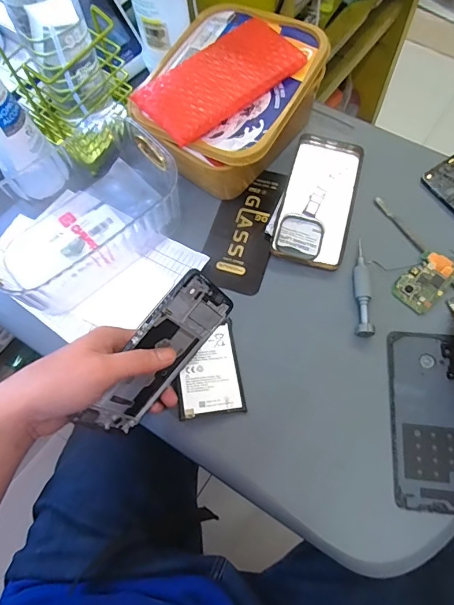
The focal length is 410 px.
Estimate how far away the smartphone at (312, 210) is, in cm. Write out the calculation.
Edges: (333, 140), (302, 262)
True size across the line of sight ~ 14.6 cm
Size in pixels = sqrt((333 - 302)**2 + (262 - 140)**2) = 126 px
Depth = focal length * true size / size in pixels = 410 * 14.6 / 126 = 47.5 cm
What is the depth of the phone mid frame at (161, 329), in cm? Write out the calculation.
Edges: (216, 285), (94, 426)
True size across the line of sight ~ 16.3 cm
Size in pixels = sqrt((216 - 94)**2 + (426 - 285)**2) = 186 px
Depth = focal length * true size / size in pixels = 410 * 16.3 / 186 = 35.9 cm
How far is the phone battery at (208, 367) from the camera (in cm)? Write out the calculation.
Edges: (228, 319), (244, 412)
True size across the line of sight ~ 9.2 cm
Size in pixels = sqrt((244 - 228)**2 + (412 - 319)**2) = 94 px
Depth = focal length * true size / size in pixels = 410 * 9.2 / 94 = 40.1 cm
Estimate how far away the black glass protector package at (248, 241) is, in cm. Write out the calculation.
Edges: (264, 171), (227, 290)
True size across the line of sight ~ 14.2 cm
Size in pixels = sqrt((264 - 227)**2 + (290 - 171)**2) = 125 px
Depth = focal length * true size / size in pixels = 410 * 14.2 / 125 = 46.6 cm
